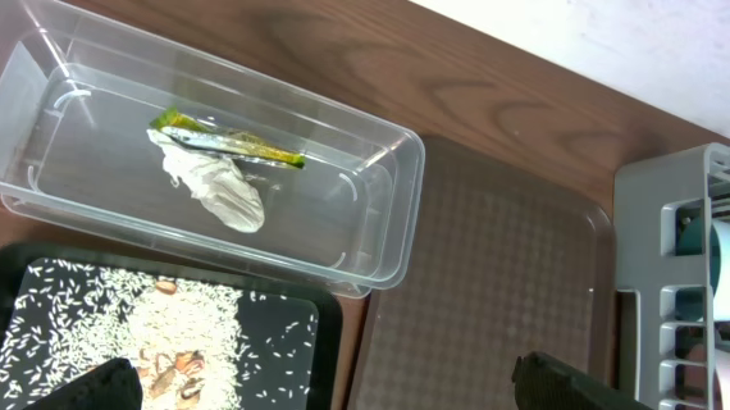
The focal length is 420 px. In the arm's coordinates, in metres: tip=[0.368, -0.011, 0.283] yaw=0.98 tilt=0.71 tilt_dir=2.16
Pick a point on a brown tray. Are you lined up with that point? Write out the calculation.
Brown tray: pixel (503, 295)
Where the gripper would land if lowered straight down: (218, 328)
Error right in the image ≈ 0.304 m
Error up in the image ≈ 0.034 m
Image right, in the arm's axes = (cos(yaw), sin(yaw)) = (cos(0.98), sin(0.98)) = (0.557, 0.830)
Image up, in the arm's axes = (-sin(yaw), cos(yaw)) = (-0.830, 0.557)
Move = error right · image right + error up · image up = 0.304 · (0.557, 0.830) + 0.034 · (-0.830, 0.557) = (0.141, 0.271) m
Target = tip + move = (0.368, -0.011) + (0.141, 0.271) = (0.509, 0.260) m
Length of the move = √(0.141² + 0.271²) = 0.305 m
Lined up (within 0.02 m)? 0.305 ≥ 0.02, so no
